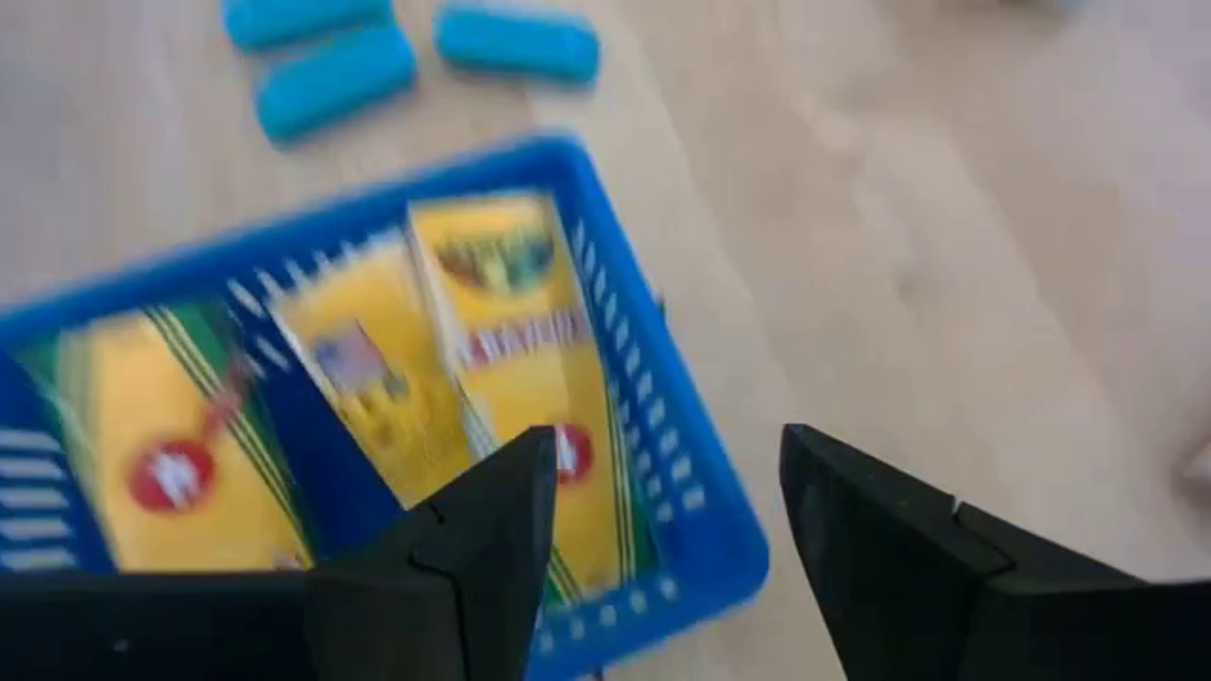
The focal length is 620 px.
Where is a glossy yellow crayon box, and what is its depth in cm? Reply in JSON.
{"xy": [502, 286], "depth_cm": 14.9}
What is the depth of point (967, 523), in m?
0.07
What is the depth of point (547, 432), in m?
0.10
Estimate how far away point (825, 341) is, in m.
0.20
